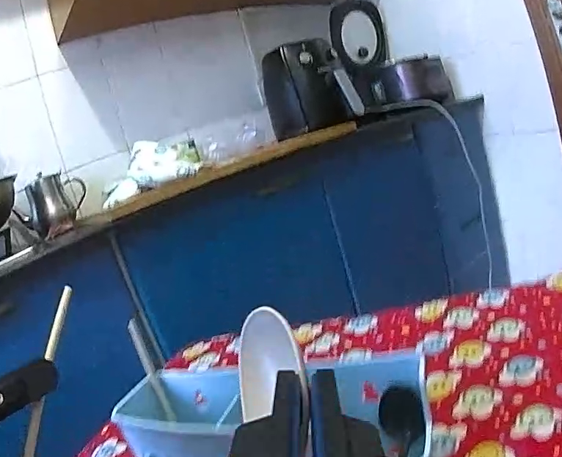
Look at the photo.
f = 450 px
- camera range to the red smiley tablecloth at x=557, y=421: 25.1 cm
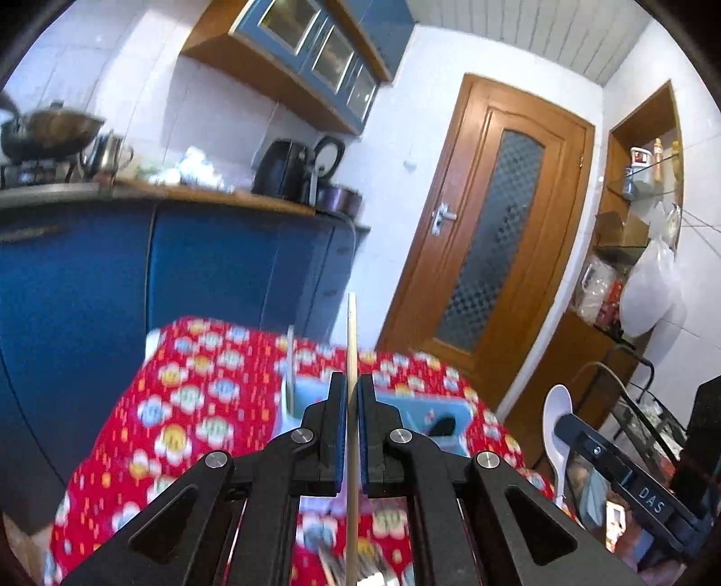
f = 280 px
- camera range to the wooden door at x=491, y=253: 133.3 cm
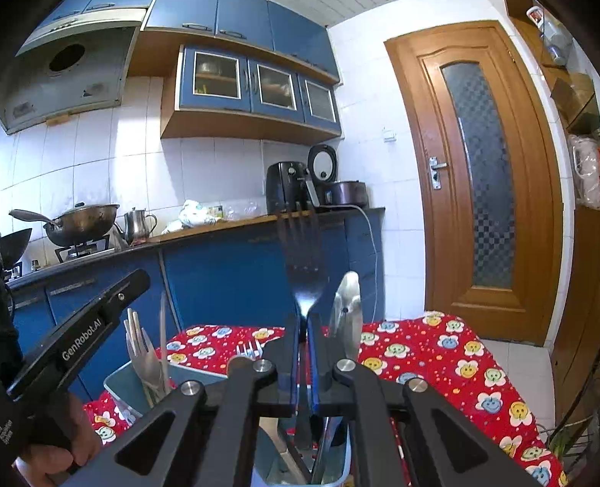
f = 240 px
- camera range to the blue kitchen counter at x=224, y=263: 70.5 cm
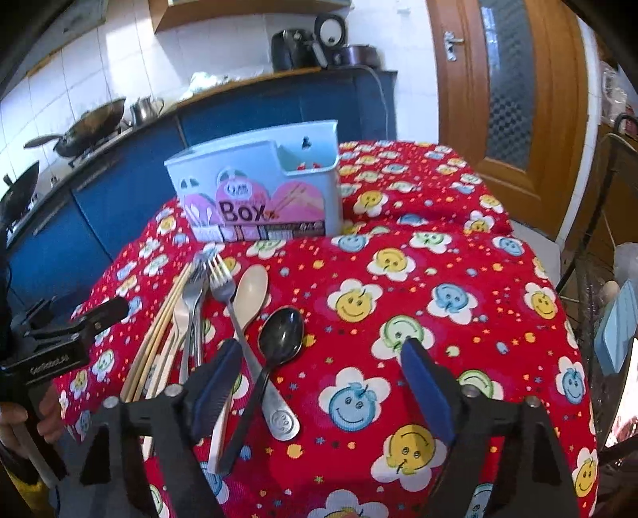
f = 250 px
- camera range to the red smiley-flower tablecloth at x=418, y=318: 15.5 cm
